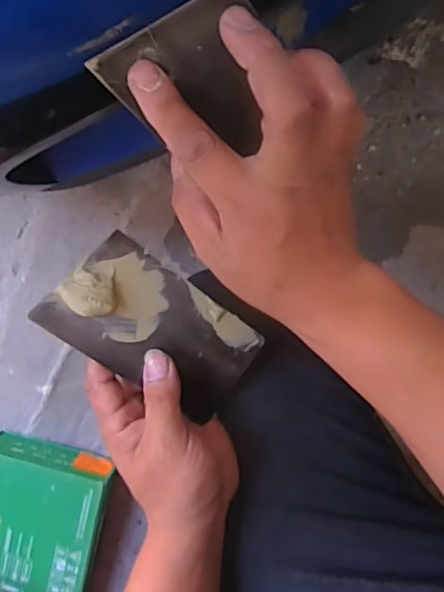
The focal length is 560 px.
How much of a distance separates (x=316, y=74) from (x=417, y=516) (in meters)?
0.291

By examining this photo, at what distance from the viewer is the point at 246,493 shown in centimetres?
39.2

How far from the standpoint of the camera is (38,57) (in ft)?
0.805

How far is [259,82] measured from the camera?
23.6cm

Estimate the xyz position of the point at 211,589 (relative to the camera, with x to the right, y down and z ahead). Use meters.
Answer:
(-0.006, 0.190, 0.369)

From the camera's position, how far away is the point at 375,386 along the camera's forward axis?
29.6 centimetres

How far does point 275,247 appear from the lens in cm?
26.9

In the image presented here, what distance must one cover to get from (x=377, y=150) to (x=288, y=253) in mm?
454

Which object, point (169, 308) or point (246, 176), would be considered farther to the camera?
point (169, 308)

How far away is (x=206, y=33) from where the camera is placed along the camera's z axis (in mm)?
250

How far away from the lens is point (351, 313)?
28.5cm

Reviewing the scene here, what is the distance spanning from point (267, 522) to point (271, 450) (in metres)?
0.047

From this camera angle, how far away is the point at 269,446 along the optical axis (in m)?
0.400

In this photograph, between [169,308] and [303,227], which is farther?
[169,308]

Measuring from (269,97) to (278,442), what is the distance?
0.251m

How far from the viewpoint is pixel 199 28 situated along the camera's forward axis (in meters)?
0.248

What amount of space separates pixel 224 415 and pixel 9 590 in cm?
55.6

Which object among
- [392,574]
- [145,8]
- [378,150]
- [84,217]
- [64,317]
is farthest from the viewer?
[84,217]

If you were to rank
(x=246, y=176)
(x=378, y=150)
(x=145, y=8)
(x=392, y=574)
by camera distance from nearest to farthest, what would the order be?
(x=145, y=8) < (x=246, y=176) < (x=392, y=574) < (x=378, y=150)

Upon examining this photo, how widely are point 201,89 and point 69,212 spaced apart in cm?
51.1

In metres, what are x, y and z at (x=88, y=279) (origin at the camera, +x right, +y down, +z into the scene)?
(-0.079, -0.010, 0.334)

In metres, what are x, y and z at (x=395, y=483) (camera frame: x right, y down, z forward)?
(0.119, 0.128, 0.387)

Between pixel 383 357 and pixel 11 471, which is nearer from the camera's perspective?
pixel 383 357
